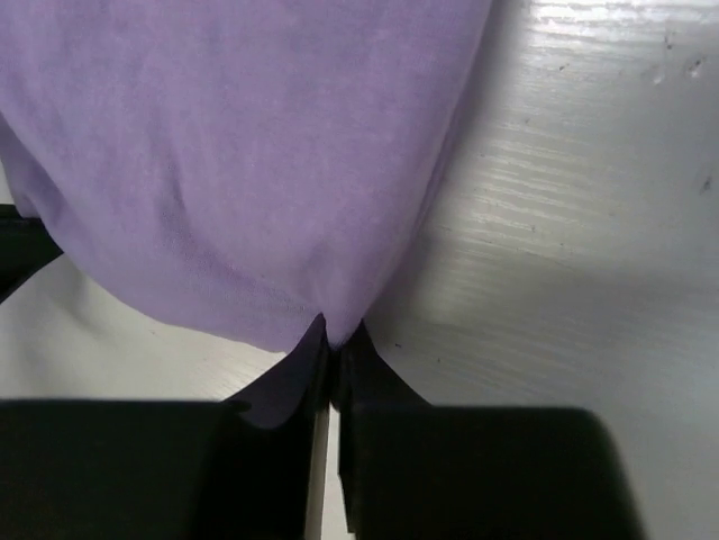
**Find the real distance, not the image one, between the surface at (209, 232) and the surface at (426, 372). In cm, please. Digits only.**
8.5

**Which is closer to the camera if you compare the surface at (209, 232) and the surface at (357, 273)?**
surface at (357, 273)

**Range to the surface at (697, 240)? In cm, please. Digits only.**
9.1

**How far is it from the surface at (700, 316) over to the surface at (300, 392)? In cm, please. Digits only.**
8.8

